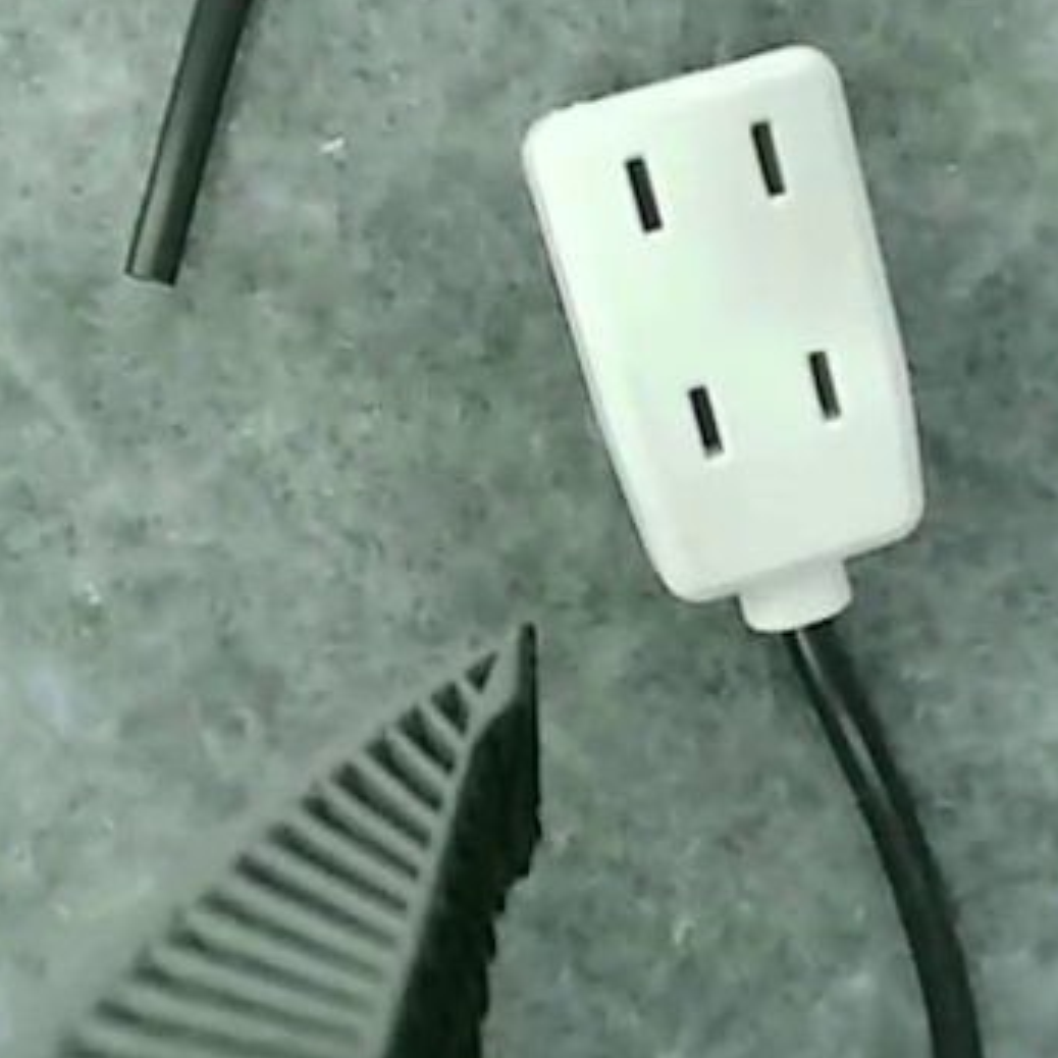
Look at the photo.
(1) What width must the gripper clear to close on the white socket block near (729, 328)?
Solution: Approx. 3.0cm
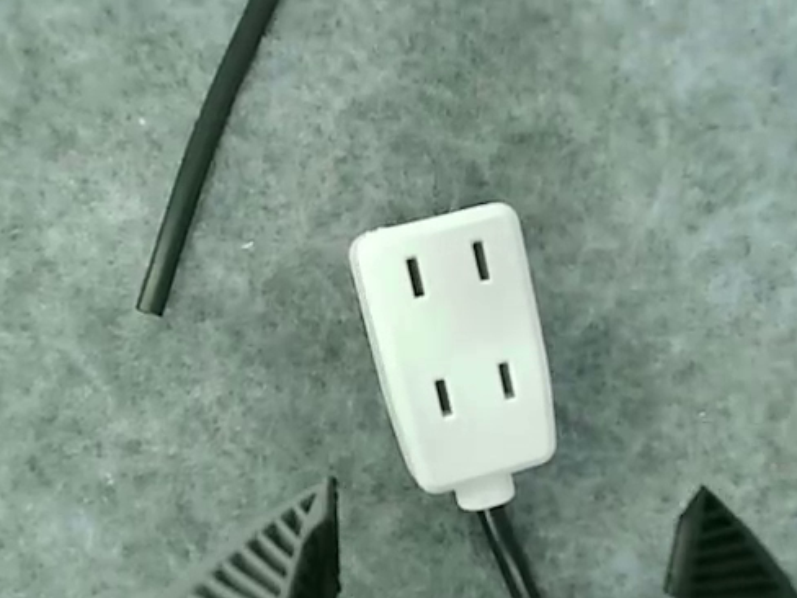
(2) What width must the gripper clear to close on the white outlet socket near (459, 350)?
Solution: Approx. 3.1cm
